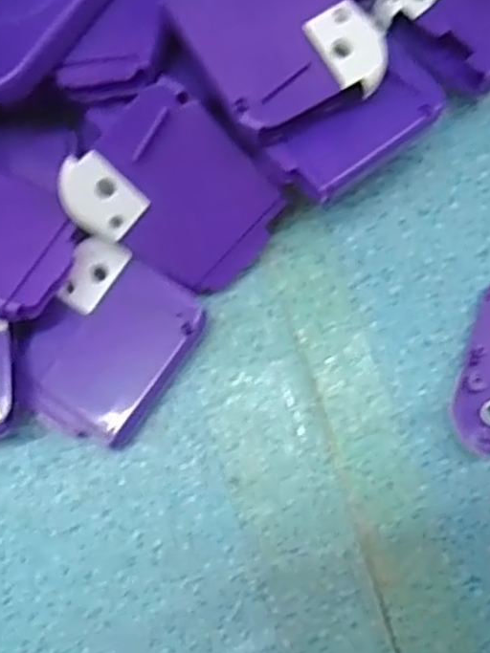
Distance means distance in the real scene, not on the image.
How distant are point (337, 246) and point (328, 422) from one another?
0.204 feet

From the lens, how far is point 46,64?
23.7 cm

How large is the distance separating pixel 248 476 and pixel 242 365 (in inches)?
1.48

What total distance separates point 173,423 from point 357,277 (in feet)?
0.27

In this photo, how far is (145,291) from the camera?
0.24 metres

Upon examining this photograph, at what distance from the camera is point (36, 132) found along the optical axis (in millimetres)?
261

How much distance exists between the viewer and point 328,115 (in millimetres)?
230

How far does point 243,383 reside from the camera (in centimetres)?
24.8

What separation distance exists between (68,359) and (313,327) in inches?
3.27

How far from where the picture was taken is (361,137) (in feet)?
0.76

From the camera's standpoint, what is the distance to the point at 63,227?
239mm

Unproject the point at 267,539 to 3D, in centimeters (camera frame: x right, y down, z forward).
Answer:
(0.7, 7.0, 23.6)

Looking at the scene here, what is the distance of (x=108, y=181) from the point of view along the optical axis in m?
0.23

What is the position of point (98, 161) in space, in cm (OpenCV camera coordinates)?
(-4.6, -5.1, 23.1)

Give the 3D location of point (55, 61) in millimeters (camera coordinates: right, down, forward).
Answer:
(-61, -84, 239)

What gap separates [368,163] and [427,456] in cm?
9.8

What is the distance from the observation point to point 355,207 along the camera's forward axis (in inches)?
10.21

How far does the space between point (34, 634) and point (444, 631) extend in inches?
5.19
